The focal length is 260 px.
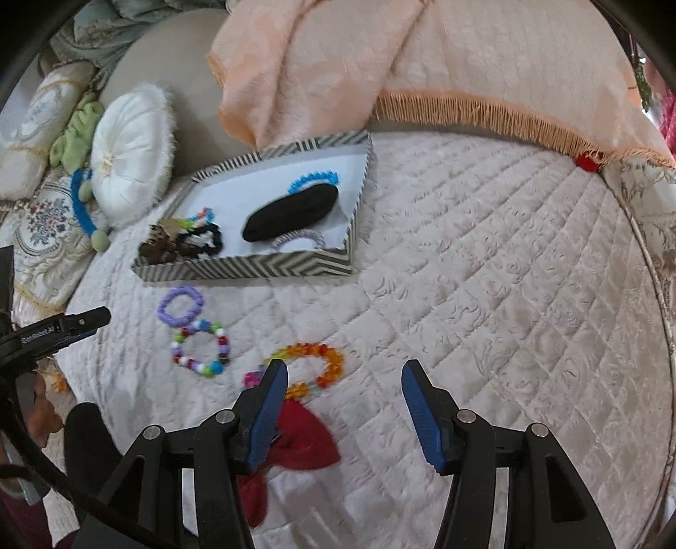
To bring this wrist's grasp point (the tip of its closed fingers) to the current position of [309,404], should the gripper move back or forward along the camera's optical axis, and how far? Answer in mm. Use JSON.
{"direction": "forward", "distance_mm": 40}

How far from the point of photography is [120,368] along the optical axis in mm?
237

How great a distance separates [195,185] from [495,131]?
0.53 metres

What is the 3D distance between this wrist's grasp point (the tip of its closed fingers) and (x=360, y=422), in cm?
5.3

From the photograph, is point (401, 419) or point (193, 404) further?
point (193, 404)

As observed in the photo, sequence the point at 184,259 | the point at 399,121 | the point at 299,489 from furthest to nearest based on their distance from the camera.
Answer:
1. the point at 399,121
2. the point at 184,259
3. the point at 299,489

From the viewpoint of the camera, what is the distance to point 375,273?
221 millimetres

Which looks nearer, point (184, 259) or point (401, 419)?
point (401, 419)

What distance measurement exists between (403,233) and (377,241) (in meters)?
0.03

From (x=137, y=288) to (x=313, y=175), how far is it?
320 millimetres

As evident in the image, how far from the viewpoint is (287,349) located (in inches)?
7.87

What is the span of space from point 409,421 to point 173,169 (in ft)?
2.61

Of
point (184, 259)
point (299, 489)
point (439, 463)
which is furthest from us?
point (184, 259)

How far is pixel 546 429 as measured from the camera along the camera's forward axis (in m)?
0.06

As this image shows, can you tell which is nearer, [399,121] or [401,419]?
[401,419]

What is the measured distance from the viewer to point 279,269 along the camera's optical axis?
0.755 feet

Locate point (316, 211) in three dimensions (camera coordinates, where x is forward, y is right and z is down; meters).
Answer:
(0.246, -0.023, -0.086)

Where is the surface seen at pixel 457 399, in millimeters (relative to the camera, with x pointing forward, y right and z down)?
(150, 77, 65)

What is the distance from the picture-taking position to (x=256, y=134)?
0.42m

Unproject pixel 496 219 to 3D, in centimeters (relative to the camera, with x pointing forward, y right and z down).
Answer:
(22.0, 15.7, -8.0)

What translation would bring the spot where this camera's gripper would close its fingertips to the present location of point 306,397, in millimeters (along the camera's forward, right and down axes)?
(42, -24, 31)

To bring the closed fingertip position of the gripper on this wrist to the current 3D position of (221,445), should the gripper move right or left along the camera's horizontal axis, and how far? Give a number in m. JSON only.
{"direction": "left", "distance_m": 0.035}

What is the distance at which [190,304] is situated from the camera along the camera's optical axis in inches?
10.26

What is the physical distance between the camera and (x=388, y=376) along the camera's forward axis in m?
0.17

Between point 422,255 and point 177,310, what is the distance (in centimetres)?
26.9

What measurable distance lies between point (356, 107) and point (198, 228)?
0.30 metres

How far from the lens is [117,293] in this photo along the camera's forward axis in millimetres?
336
